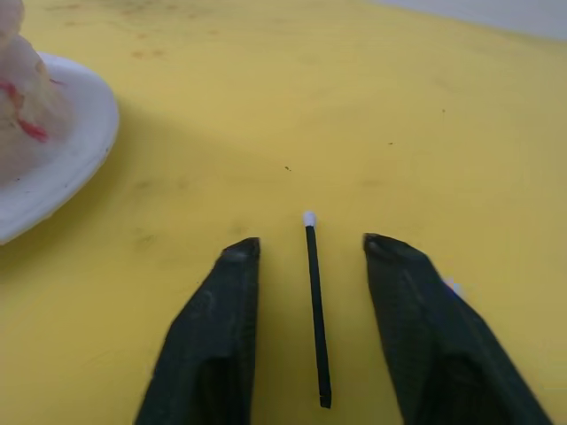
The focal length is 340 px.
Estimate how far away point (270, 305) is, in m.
0.094
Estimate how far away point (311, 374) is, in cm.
8.2
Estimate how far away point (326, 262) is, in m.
0.104
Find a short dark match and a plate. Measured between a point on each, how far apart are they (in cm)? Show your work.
Short dark match: pixel (316, 328), depth ≈ 9.0 cm
Plate: pixel (53, 169), depth ≈ 10.2 cm
Gap across the image ≈ 9.0 cm
Depth gap = 10.2 − 9.0 = 1.2 cm
Distance = √(gap across the image² + depth gap²) = √(9.0² + 1.2²) = 9.1 cm
